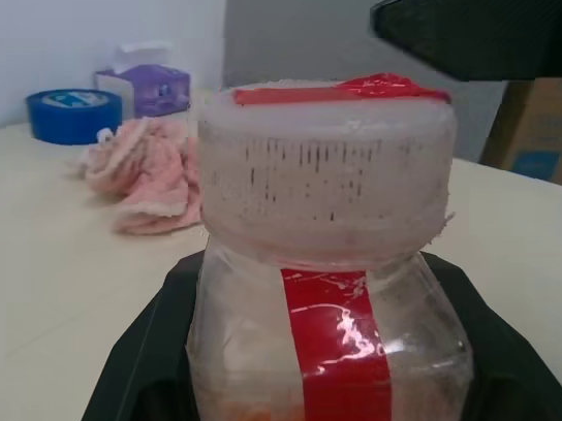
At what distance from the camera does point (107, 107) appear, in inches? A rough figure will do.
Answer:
21 in from the camera.
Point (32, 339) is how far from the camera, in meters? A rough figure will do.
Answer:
Estimated at 0.24 m.
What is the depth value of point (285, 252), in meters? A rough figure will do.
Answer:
Its depth is about 0.06 m.
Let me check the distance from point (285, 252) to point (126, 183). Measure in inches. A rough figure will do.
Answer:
It's about 14 in.
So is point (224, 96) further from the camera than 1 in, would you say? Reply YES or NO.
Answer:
YES
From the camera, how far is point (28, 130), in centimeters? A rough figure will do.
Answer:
Maybe 56 cm.
